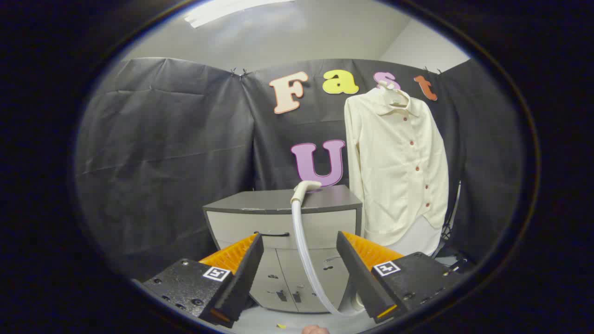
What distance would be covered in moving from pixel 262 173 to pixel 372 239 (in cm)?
74.1

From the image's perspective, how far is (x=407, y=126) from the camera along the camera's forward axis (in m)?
0.422

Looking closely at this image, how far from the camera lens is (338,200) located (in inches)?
17.66

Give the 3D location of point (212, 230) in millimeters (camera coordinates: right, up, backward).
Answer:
(-339, -255, -481)

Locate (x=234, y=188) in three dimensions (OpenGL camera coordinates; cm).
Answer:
(-35.8, -9.4, -77.3)

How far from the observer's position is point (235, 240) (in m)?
0.475

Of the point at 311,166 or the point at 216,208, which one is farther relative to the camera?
the point at 311,166

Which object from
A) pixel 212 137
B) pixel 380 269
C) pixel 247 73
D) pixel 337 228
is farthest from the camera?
pixel 247 73

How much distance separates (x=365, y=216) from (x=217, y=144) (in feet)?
2.591

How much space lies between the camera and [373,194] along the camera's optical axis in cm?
44.3

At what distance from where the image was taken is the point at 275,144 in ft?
3.091

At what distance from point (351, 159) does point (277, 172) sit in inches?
21.87

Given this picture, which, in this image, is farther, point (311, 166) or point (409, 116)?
point (311, 166)

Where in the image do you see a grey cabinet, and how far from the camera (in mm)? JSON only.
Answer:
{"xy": [260, 204], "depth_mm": 494}

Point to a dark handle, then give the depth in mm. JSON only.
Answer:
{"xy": [271, 234], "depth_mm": 443}

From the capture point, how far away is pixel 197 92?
1.938ft

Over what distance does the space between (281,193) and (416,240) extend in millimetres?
608

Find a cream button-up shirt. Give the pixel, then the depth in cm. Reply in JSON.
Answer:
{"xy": [398, 172], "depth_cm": 42.7}

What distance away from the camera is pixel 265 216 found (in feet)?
1.435

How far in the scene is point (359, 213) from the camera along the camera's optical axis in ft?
1.267
